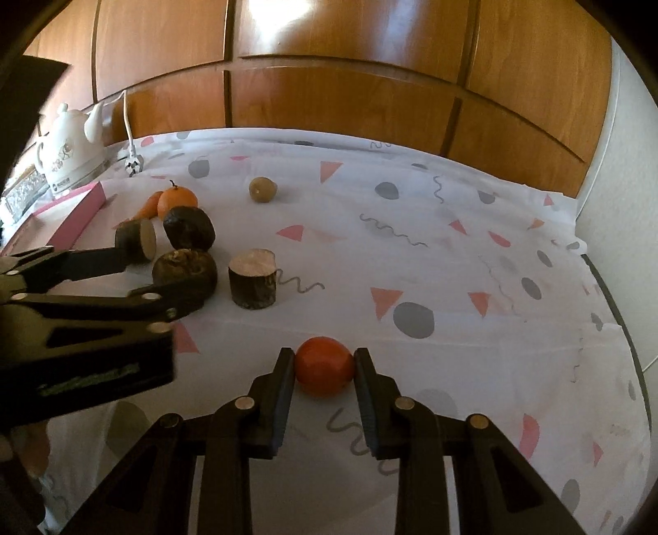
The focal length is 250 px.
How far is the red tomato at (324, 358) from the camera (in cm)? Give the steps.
Physical size ≈ 2.9 cm
Endpoints: (324, 336), (324, 397)
Apparent size = 397 - 336 = 61 px
Depth = focal length · physical size / apparent size = 250 · 2.9 / 61 = 11.9 cm
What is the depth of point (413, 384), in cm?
12.9
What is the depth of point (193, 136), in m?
0.344
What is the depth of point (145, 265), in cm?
16.6
